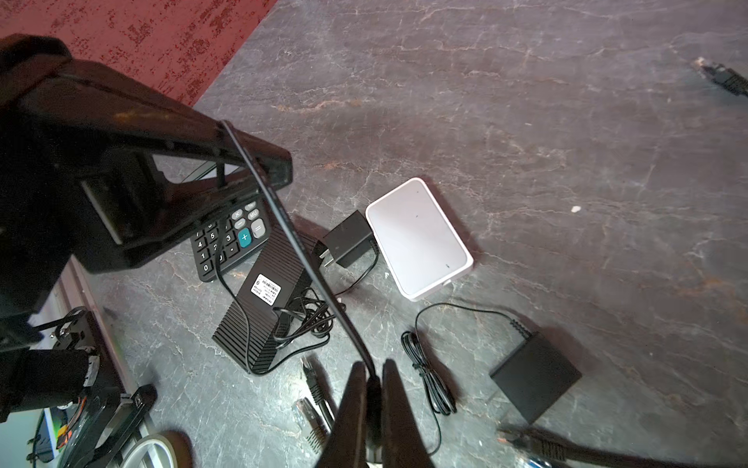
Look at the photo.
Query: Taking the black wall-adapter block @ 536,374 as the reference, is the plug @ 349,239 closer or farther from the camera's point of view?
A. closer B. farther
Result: B
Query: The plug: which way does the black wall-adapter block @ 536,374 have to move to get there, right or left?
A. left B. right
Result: A
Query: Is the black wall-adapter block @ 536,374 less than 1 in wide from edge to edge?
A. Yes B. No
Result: B
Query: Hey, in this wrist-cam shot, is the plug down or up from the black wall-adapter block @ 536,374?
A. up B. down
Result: A
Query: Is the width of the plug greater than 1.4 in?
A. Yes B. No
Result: A
